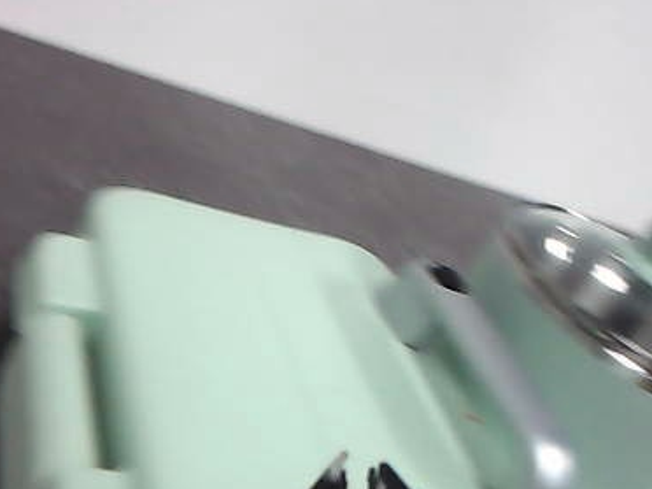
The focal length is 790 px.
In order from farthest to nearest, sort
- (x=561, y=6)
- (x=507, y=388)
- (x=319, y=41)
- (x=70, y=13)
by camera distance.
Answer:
(x=561, y=6) → (x=319, y=41) → (x=70, y=13) → (x=507, y=388)

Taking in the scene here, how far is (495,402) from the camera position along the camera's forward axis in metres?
0.306

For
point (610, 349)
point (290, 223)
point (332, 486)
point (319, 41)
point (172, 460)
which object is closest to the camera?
point (332, 486)

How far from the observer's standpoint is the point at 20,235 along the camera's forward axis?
45.5 cm

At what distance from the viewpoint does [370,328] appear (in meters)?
0.368

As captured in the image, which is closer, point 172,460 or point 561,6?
point 172,460

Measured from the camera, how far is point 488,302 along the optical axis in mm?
386

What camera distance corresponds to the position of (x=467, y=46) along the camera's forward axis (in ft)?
2.733

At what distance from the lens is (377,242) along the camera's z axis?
68.2cm

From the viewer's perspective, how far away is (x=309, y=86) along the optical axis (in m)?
0.802

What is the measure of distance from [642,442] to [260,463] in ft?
0.629

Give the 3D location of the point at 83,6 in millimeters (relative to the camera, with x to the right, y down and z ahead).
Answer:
(-200, -196, 685)

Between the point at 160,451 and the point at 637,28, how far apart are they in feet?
2.649

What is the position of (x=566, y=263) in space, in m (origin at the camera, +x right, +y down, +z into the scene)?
(0.118, 0.009, 0.386)

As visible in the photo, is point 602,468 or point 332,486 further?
point 602,468

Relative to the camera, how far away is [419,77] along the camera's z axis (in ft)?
2.746

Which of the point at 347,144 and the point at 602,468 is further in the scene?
the point at 347,144

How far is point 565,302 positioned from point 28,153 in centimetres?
36.2

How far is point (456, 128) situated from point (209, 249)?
1.916ft

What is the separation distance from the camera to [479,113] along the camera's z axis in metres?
0.891

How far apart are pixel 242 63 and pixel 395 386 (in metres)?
0.497

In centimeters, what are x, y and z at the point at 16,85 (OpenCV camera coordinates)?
(-22.6, -11.6, 60.5)

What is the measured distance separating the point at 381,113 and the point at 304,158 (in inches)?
5.22
